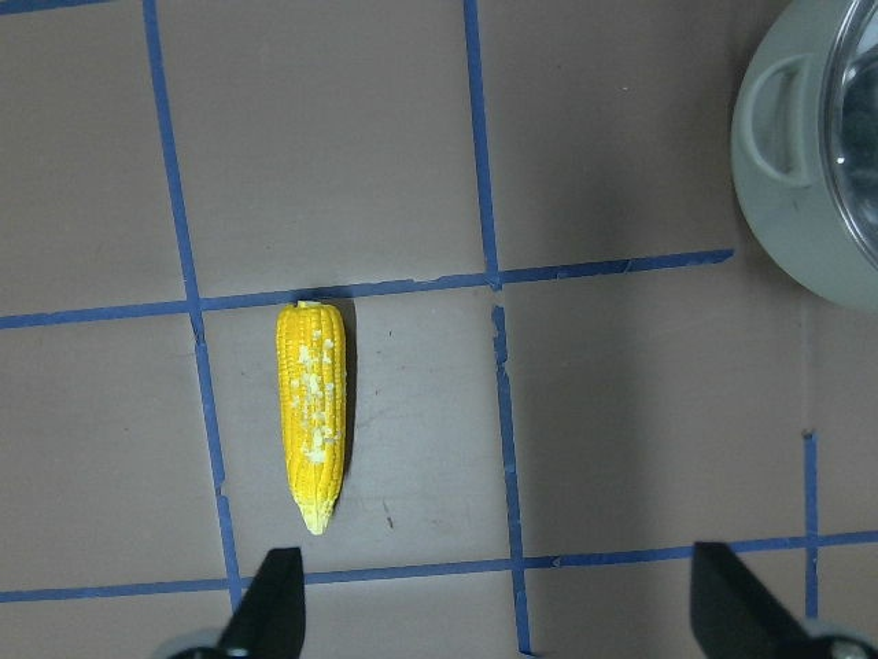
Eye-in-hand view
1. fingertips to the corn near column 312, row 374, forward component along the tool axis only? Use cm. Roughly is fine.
It's 30 centimetres.
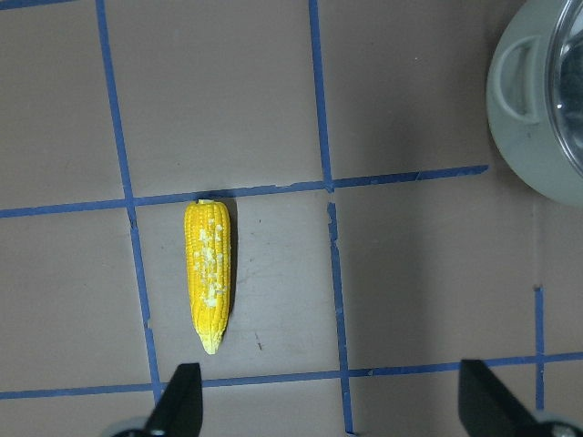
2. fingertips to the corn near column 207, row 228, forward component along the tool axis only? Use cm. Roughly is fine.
It's 30 centimetres.
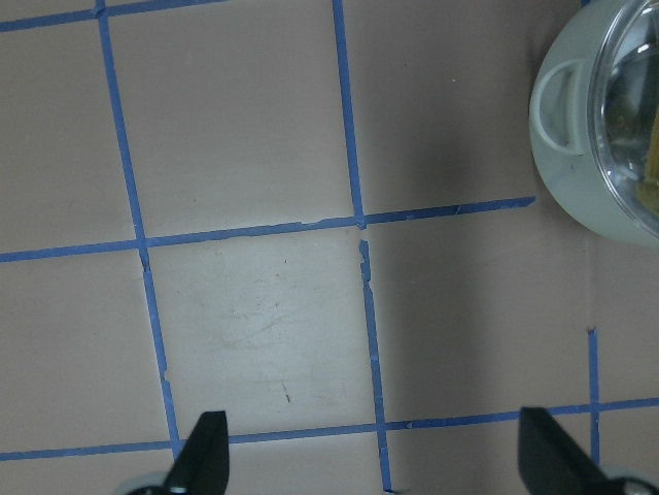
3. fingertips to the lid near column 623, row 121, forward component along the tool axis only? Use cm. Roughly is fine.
It's 30 centimetres.
